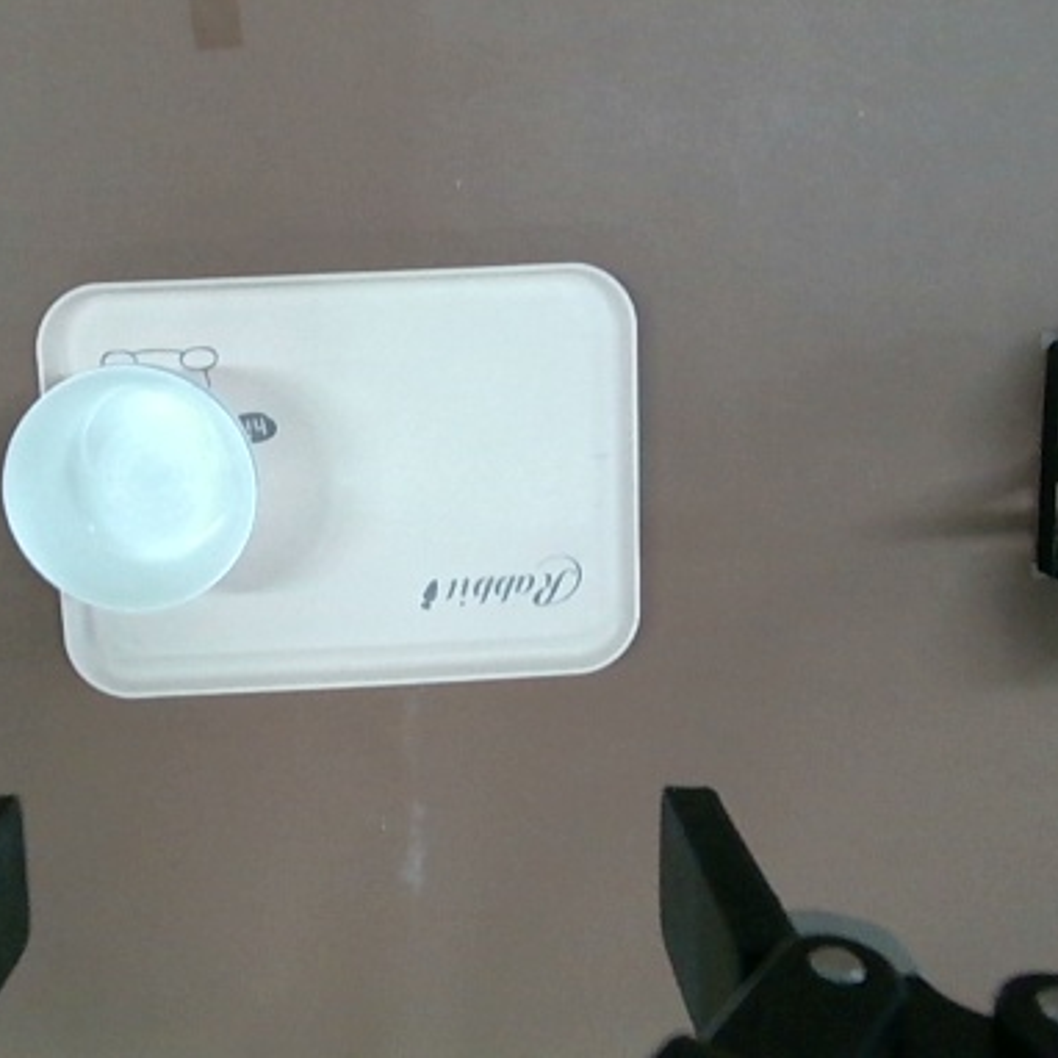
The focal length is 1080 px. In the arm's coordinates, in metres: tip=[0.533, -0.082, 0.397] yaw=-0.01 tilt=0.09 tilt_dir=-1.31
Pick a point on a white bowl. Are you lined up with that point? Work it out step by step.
White bowl: pixel (126, 474)
Spot straight below the gripper: (378, 394)
Error right in the image ≈ -0.130 m
Error up in the image ≈ -0.036 m
Image right, in the arm's axes = (cos(yaw), sin(yaw)) = (cos(-0.01), sin(-0.01)) = (1.000, -0.010)
Image up, in the arm's axes = (-sin(yaw), cos(yaw)) = (0.010, 1.000)
Move = error right · image right + error up · image up = -0.130 · (1.000, -0.010) + (-0.036) · (0.010, 1.000) = (-0.130, -0.035) m
New position = tip + move = (0.533, -0.082) + (-0.130, -0.035) = (0.403, -0.117) m
Length of the move = √((-0.130)² + (-0.035)²) = 0.135 m
Lined up (within 0.02 m)? 0.135 ≥ 0.02, so no
